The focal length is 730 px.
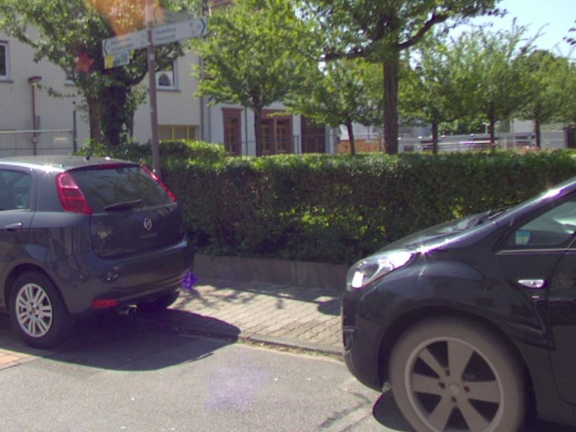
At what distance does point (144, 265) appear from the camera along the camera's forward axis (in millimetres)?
5933

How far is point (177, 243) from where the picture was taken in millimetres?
6185

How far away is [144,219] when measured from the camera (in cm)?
589

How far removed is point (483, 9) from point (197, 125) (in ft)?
82.4

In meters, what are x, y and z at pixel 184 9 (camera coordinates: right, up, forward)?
(-1.34, 2.63, 9.40)

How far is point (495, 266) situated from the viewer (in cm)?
381

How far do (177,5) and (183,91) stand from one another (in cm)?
2157

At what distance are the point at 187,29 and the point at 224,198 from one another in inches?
73.6

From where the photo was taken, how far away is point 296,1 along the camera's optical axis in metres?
8.14

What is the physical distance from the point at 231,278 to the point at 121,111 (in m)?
3.54

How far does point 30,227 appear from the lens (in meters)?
5.45

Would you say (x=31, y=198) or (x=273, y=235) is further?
(x=273, y=235)

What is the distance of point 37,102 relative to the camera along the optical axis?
24.7 m

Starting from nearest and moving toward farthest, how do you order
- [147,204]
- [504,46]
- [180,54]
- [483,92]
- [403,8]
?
[147,204] → [403,8] → [180,54] → [483,92] → [504,46]

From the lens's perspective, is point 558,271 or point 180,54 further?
point 180,54

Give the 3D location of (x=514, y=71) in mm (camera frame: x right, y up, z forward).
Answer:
(7144, 4611, 25652)

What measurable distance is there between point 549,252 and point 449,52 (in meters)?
6.30

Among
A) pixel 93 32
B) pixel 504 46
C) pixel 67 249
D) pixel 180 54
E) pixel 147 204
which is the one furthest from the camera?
pixel 504 46

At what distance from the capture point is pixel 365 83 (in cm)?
2066

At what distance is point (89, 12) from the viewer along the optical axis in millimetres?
9913

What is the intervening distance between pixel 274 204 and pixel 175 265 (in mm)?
2093

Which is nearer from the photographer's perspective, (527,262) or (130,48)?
(527,262)

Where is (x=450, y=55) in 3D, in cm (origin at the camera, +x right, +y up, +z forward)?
(195, 196, 964)
